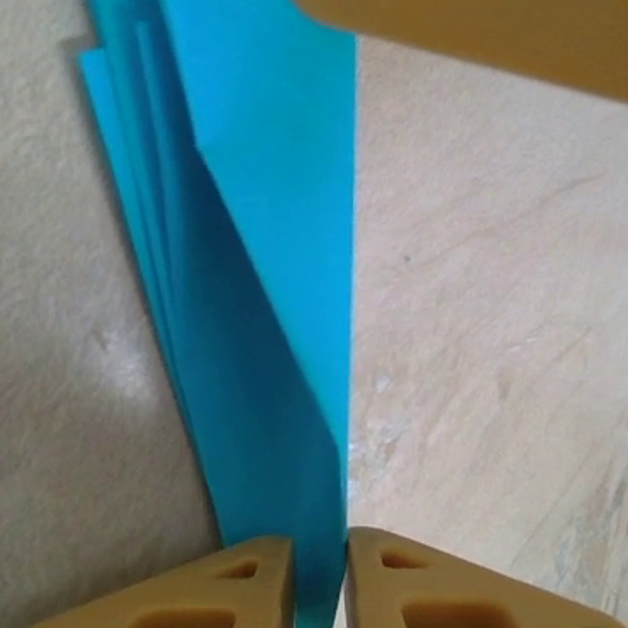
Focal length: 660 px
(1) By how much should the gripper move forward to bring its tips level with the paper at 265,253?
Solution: Roughly 0.9 cm ahead of the tips.
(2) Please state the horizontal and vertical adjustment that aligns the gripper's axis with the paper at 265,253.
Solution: Move 0.6 cm left and 4.2 cm up.
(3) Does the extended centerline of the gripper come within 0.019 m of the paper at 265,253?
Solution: no
